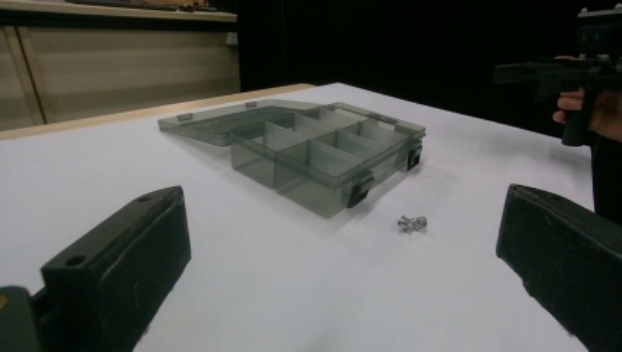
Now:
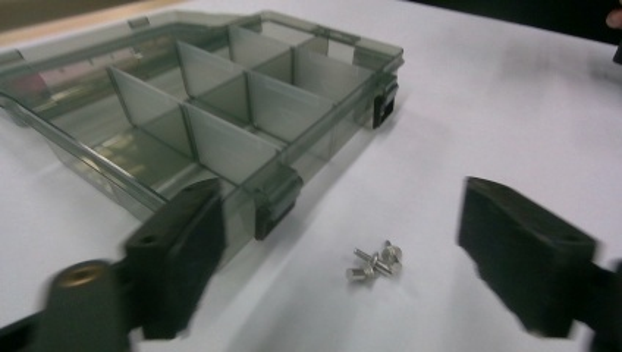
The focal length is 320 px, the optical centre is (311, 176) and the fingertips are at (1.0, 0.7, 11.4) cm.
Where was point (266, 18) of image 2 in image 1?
[338, 106]
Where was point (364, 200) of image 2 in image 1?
[404, 201]
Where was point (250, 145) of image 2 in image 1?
[346, 160]
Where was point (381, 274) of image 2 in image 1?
[416, 230]
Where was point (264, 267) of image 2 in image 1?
[352, 221]
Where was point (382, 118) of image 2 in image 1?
[412, 165]
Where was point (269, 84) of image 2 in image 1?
[351, 136]
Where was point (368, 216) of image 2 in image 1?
[407, 207]
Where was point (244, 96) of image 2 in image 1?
[333, 143]
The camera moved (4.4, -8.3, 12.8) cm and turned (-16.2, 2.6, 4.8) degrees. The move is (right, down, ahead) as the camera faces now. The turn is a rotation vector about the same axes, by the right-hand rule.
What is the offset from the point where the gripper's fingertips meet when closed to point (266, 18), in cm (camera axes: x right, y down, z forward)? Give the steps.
Same point in image 1: (338, 106)
Lens distortion: small
Without the rotation = (338, 106) rotated by (16.2, -2.6, -4.8) degrees = (315, 1)
Parallax in x = 315 - 266 = 49 px
Pixels from centre = 315 - 311 = 4 px
Depth = (focal length × move right - pixels from centre × move ahead) / parallax = (320 × 4.4 - 4 × 12.8) / 49 = (1408 - 51.2) / 49 = 1356.8 / 49 = 27.7 cm
Right of the camera ≈ -3.9 cm
Down from the camera ≈ -13.8 cm
From the fingertips = (right, down, depth) - fingertips = (-3.9, -13.8, 27.7) - (1.0, 0.7, 11.4) = (-4.9, -14.5, 16.3) cm
Between the fingers? no
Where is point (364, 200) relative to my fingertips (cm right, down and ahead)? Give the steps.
Same point in image 1: (404, 201)
Lens distortion: small
Without the rotation = (404, 201) rotated by (16.2, -2.6, -4.8) degrees = (388, 102)
Parallax in y = 102 - 200 = -98 px
Pixels from centre = 102 - 176 = -74 px
Depth = (focal length × move down - pixels from centre × move ahead) / parallax = (320 × (-8.3) - (-74) × 12.8) / (-98) = (-2656 - (-947.2)) / (-98) = -1708.8 / (-98) = 17.4 cm
Right of the camera = (x - centre x) × depth / focal length = (364 - 311) × 17.4 / 320 = 2.9 cm
Down from the camera = (y - centre y) × depth / focal length = (200 - 176) × 17.4 / 320 = 1.3 cm
From the fingertips = (right, down, depth) - fingertips = (2.9, 1.3, 17.4) - (1.0, 0.7, 11.4) = (1.9, 0.6, 6.0) cm
Between the fingers? no
